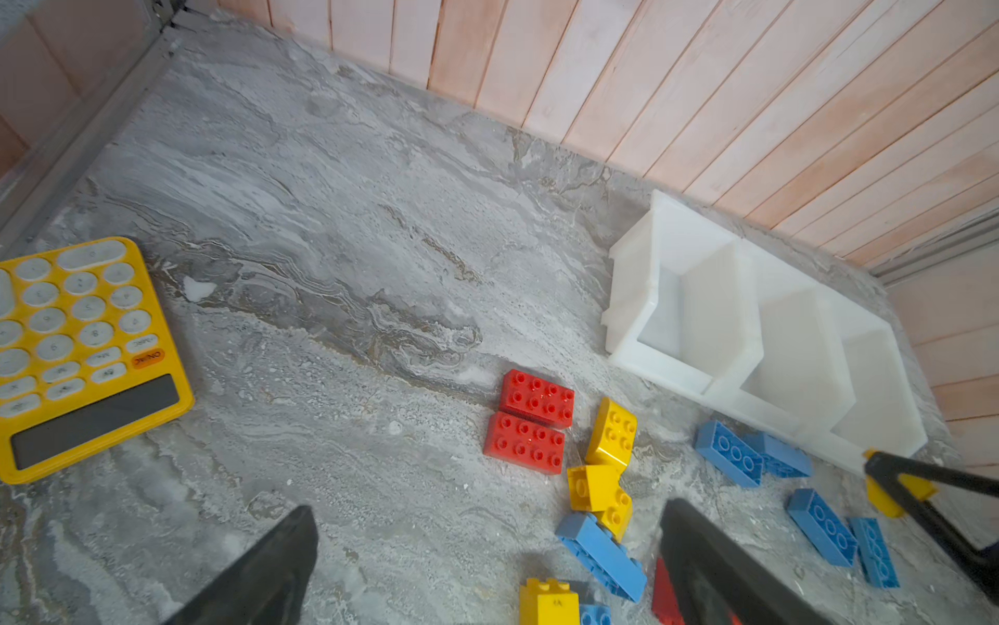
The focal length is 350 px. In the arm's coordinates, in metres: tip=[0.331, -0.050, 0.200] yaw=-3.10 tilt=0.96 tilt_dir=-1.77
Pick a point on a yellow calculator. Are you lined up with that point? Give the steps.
Yellow calculator: at (91, 372)
Where the gripper would land if lowered straight down: (403, 516)
Offset right in the picture ≈ -0.200 m
Offset up in the picture ≈ 0.078 m
Picture right, in the arm's axes = (cos(yaw), sin(yaw)) = (cos(-3.10), sin(-3.10)) = (-0.999, -0.042)
Picture up, in the arm's axes = (-sin(yaw), cos(yaw)) = (0.042, -0.999)
Move = offset right * picture right + offset up * picture up = -0.200 * (-0.999, -0.042) + 0.078 * (0.042, -0.999) = (0.203, -0.070) m
Target = tip + move = (0.331, -0.050) + (0.203, -0.070) = (0.534, -0.120) m
Length of the move = sqrt(0.203^2 + (-0.070)^2) = 0.215 m
Lined up (within 0.02 m)? 0.215 >= 0.02, so no
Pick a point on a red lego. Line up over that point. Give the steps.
Red lego: at (532, 398)
Where the gripper would land if lowered straight down: (403, 516)
Offset right in the picture ≈ 0.099 m
Offset up in the picture ≈ 0.083 m
Picture right, in the arm's axes = (cos(yaw), sin(yaw)) = (cos(-3.10), sin(-3.10)) = (-0.999, -0.042)
Picture up, in the arm's axes = (-sin(yaw), cos(yaw)) = (0.042, -0.999)
Move = offset right * picture right + offset up * picture up = 0.099 * (-0.999, -0.042) + 0.083 * (0.042, -0.999) = (-0.095, -0.087) m
Target = tip + move = (0.331, -0.050) + (-0.095, -0.087) = (0.236, -0.137) m
Length of the move = sqrt((-0.095)^2 + (-0.087)^2) = 0.129 m
Lined up before the move (within 0.02 m)? 0.129 >= 0.02, so no
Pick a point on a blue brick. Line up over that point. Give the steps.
Blue brick: at (591, 543)
Where the gripper would land if lowered straight down: (403, 516)
Offset right in the picture ≈ 0.137 m
Offset up in the picture ≈ -0.019 m
Picture right, in the arm's axes = (cos(yaw), sin(yaw)) = (cos(-3.10), sin(-3.10)) = (-0.999, -0.042)
Picture up, in the arm's axes = (-sin(yaw), cos(yaw)) = (0.042, -0.999)
Move = offset right * picture right + offset up * picture up = 0.137 * (-0.999, -0.042) + (-0.019) * (0.042, -0.999) = (-0.138, 0.013) m
Target = tip + move = (0.331, -0.050) + (-0.138, 0.013) = (0.193, -0.037) m
Length of the move = sqrt((-0.138)^2 + 0.013^2) = 0.139 m
Lined up before the move (within 0.02 m)? 0.139 >= 0.02, so no
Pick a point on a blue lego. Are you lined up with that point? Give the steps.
Blue lego: at (719, 446)
Where the gripper would land if lowered straight down: (403, 516)
Offset right in the picture ≈ 0.303 m
Offset up in the picture ≈ 0.053 m
Picture right, in the arm's axes = (cos(yaw), sin(yaw)) = (cos(-3.10), sin(-3.10)) = (-0.999, -0.042)
Picture up, in the arm's axes = (-sin(yaw), cos(yaw)) = (0.042, -0.999)
Move = offset right * picture right + offset up * picture up = 0.303 * (-0.999, -0.042) + 0.053 * (0.042, -0.999) = (-0.300, -0.066) m
Target = tip + move = (0.331, -0.050) + (-0.300, -0.066) = (0.031, -0.116) m
Length of the move = sqrt((-0.300)^2 + (-0.066)^2) = 0.307 m
Lined up (within 0.02 m)? 0.307 >= 0.02, so no
